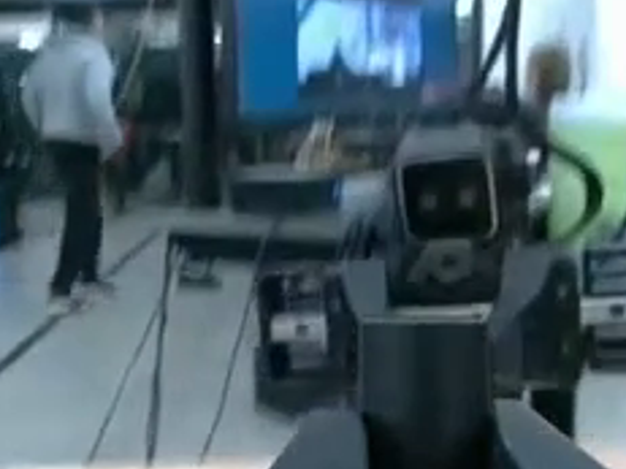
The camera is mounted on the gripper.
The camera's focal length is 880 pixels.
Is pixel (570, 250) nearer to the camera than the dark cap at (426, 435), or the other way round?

the dark cap at (426, 435)

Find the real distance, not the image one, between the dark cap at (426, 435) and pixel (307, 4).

110.8 cm

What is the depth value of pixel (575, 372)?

36.5 cm

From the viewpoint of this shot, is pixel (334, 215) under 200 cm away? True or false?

true

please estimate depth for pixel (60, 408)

329.7 cm

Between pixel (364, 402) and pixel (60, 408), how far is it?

338.9 cm

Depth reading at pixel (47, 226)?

604.0 cm

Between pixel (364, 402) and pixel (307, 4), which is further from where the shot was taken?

pixel (307, 4)

